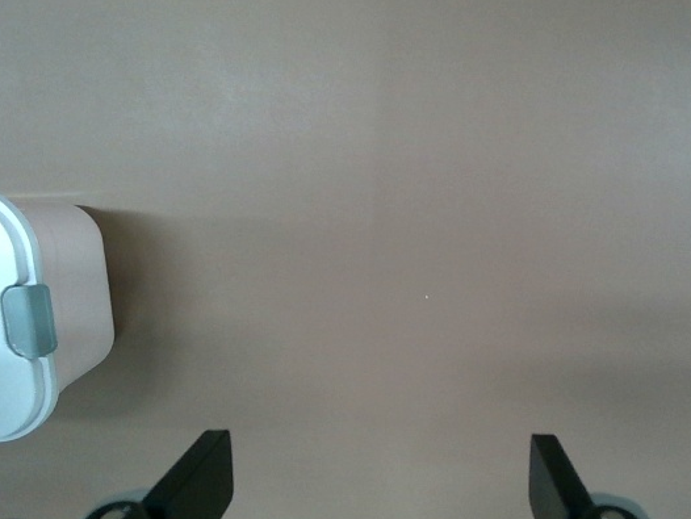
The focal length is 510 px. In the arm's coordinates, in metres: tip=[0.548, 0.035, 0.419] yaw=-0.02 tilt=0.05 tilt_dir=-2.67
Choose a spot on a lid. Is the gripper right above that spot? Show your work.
Lid: at (26, 339)
Spot straight below the gripper: (422, 263)
Gap right in the image: about -0.337 m
Gap up in the image: about -0.040 m
Image right, in the arm's axes = (cos(yaw), sin(yaw)) = (cos(-0.02), sin(-0.02)) = (1.000, -0.020)
Image up, in the arm's axes = (-sin(yaw), cos(yaw)) = (0.020, 1.000)
Move = gap right * image right + gap up * image up = -0.337 * (1.000, -0.020) + (-0.040) * (0.020, 1.000) = (-0.338, -0.033) m
Goal = tip + move = (0.548, 0.035) + (-0.338, -0.033) = (0.210, 0.002) m
Distance to move = sqrt((-0.338)^2 + (-0.033)^2) = 0.340 m
Lined up (within 0.02 m)? 0.340 >= 0.02, so no
